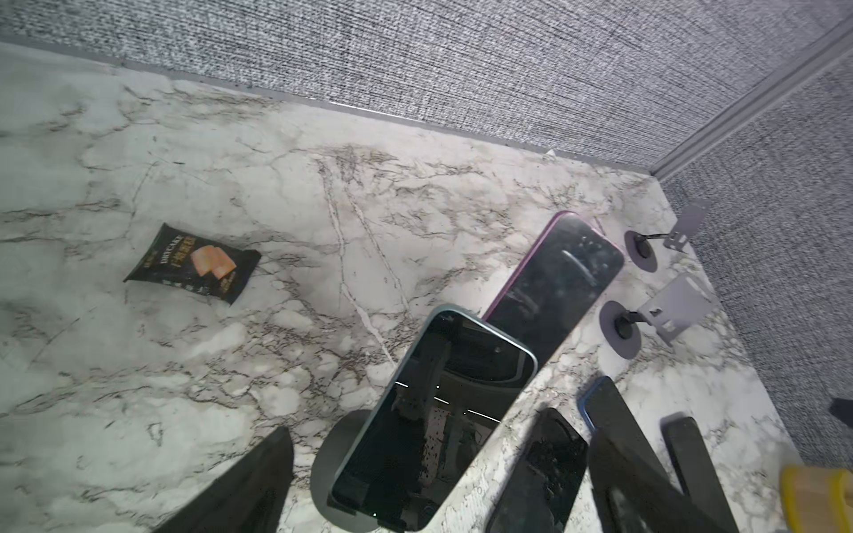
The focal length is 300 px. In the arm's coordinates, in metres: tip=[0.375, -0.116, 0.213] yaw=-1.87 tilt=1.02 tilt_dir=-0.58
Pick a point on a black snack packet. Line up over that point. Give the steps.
Black snack packet: pixel (192, 262)
Where the gripper would land: (367, 439)
Gap right in the picture ≈ -0.140 m
Gap up in the picture ≈ 0.120 m
Picture right, in the arm's axes = (cos(yaw), sin(yaw)) = (cos(-1.87), sin(-1.87)) = (-0.295, -0.956)
Picture up, in the arm's axes = (-sin(yaw), cos(yaw)) = (0.956, -0.295)
Move = gap right · picture right + gap up · picture up = -0.140 · (-0.295, -0.956) + 0.120 · (0.956, -0.295) = (0.156, 0.098) m
Goal = tip + move = (0.375, -0.116) + (0.156, 0.098) = (0.531, -0.018) m
Length of the move = √(0.156² + 0.098²) = 0.184 m
Lined up before moving (within 0.02 m)? 0.184 ≥ 0.02, so no
